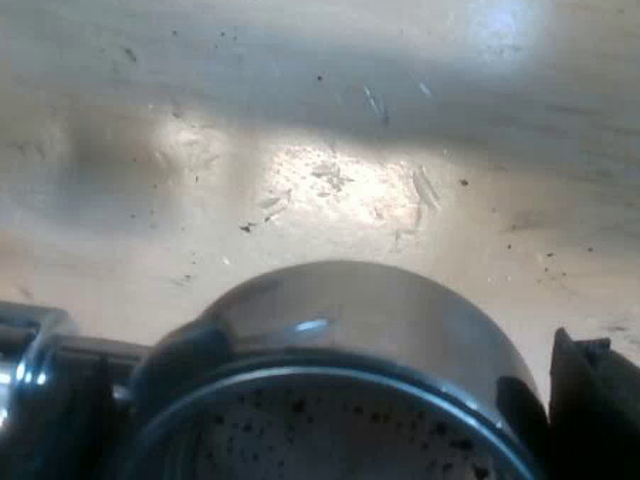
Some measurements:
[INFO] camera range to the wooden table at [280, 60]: 0.22m
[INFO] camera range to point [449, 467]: 0.11m
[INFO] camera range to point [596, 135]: 0.20m
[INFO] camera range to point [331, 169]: 0.23m
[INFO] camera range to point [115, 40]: 0.24m
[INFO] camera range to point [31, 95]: 0.25m
